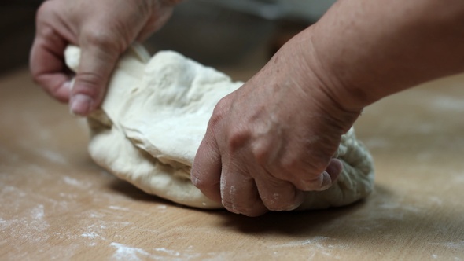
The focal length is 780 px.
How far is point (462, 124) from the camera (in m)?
0.883
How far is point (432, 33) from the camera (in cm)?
47.9
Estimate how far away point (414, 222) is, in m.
0.603
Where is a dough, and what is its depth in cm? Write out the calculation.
Pixel: (176, 130)
Edges: (68, 64), (372, 189)
Size in pixels = √((372 − 68)² + (189 − 64)²) = 329 px
Actual size ≈ 27.0 cm
Distance = focal length × actual size ÷ size in pixels = 780 × 27.0 ÷ 329 = 64.0 cm
